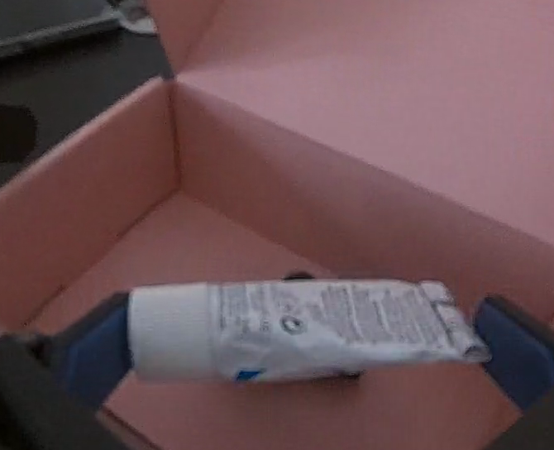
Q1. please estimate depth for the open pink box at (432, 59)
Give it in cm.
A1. 20.1cm

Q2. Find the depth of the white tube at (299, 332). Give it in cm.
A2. 12.5cm

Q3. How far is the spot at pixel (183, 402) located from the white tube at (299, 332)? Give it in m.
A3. 0.095m

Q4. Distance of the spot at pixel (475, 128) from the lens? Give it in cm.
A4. 19.3cm

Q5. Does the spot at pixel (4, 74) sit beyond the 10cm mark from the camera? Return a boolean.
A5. true

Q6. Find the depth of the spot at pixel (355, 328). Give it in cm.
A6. 12.6cm

